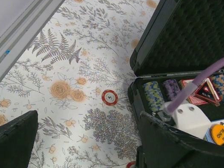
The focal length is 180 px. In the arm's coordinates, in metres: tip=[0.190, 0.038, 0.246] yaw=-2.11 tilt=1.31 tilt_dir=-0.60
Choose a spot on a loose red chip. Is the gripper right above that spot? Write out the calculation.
Loose red chip: pixel (109, 97)
Spot straight below the gripper: (59, 150)
Offset right in the picture ≈ 0.108 m
Offset up in the picture ≈ 0.123 m
Picture right, in the arm's axes = (cos(yaw), sin(yaw)) = (cos(-2.11), sin(-2.11)) = (-0.513, -0.858)
Picture up, in the arm's axes = (-sin(yaw), cos(yaw)) = (0.858, -0.513)
Move = offset right × picture right + offset up × picture up = 0.108 × (-0.513, -0.858) + 0.123 × (0.858, -0.513) = (0.050, -0.156) m
New position = tip + move = (0.190, 0.038) + (0.050, -0.156) = (0.240, -0.118) m
Length of the move = √(0.050² + (-0.156)²) = 0.164 m
Lined up (within 0.02 m)? 0.164 ≥ 0.02, so no
